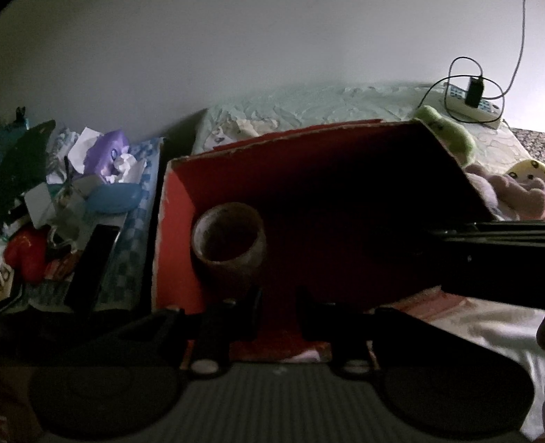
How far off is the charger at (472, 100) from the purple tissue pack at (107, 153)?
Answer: Around 80.5 cm.
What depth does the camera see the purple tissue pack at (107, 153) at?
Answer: Around 44.6 cm.
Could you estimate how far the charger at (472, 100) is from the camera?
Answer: Around 39.8 cm.
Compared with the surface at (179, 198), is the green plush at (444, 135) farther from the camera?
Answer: Yep.
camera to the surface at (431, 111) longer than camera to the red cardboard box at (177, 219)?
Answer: Yep.
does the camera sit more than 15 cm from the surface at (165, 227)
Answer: Yep.
